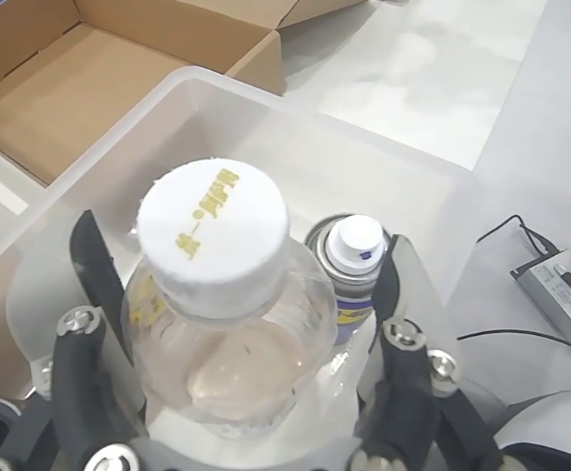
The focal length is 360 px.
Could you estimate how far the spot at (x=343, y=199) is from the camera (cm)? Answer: Approximately 25.4 cm.
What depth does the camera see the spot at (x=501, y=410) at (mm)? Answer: That's 825 mm.
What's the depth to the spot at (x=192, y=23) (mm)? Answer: The spot at (x=192, y=23) sits about 341 mm away.
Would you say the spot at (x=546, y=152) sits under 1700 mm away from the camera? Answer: Yes
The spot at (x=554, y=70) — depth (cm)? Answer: Roughly 143.8 cm.
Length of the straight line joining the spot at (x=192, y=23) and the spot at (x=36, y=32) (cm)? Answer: roughly 22.2 cm
